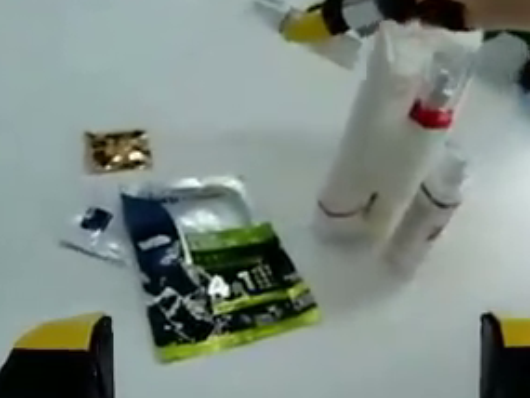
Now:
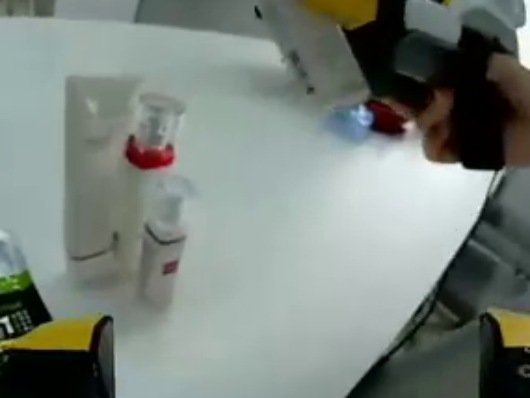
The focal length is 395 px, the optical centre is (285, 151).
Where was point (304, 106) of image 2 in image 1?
[500, 87]
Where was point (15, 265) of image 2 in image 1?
[251, 216]
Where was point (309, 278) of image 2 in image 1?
[529, 260]
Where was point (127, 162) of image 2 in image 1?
[411, 119]
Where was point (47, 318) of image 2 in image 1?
[292, 276]
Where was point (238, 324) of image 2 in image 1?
[474, 298]
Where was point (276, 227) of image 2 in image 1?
[497, 206]
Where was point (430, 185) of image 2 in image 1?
out of view
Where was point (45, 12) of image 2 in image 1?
out of view
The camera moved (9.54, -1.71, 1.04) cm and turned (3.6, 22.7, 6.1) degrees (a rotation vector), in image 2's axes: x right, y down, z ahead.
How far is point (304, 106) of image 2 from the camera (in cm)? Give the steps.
Match in image 1: (500, 87)
Lens distortion: too large to triangulate
Depth ≈ 100.6 cm
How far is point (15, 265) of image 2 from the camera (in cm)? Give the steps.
Match in image 1: (251, 216)
Lens distortion: too large to triangulate
Depth ≈ 27.9 cm
